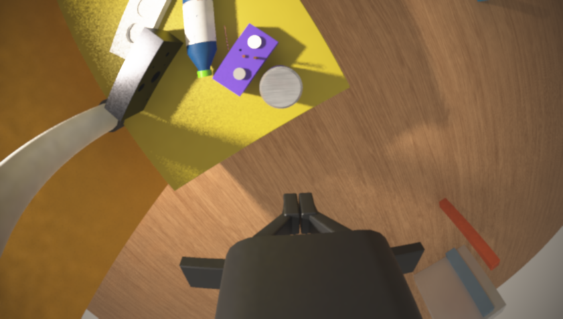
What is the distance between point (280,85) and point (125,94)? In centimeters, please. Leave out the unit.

31.3

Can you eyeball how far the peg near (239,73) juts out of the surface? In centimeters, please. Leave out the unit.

1.0

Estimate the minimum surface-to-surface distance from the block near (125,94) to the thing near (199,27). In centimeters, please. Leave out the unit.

2.0

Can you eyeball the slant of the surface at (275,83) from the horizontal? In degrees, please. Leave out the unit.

0

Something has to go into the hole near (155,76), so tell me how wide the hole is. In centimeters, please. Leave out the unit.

3.1

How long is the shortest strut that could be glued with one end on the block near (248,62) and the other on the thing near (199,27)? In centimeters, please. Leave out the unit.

0.7

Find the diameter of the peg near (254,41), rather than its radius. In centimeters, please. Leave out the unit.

2.5

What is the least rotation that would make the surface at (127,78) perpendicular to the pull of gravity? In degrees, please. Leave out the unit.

0

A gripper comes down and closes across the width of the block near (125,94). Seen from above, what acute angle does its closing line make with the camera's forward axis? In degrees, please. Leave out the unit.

49

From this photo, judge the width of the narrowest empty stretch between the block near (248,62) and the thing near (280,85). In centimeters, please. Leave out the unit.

1.5

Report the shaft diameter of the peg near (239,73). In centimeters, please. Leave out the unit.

2.3

